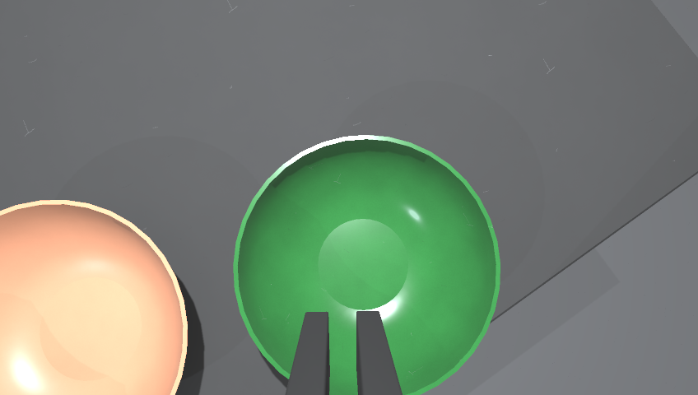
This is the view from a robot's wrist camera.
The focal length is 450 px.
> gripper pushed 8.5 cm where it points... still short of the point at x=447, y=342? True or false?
true
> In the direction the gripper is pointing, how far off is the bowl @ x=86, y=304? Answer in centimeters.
22.3 cm
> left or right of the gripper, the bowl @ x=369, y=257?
right
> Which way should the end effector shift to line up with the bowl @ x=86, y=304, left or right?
left
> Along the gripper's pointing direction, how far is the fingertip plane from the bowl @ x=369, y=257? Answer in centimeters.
23.7 cm
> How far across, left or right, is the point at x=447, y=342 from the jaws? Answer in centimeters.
right 7.5 cm
